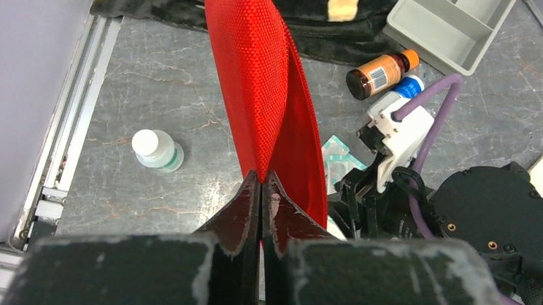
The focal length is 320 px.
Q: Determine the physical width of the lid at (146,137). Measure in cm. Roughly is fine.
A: 3
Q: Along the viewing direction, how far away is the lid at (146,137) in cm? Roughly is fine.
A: 34
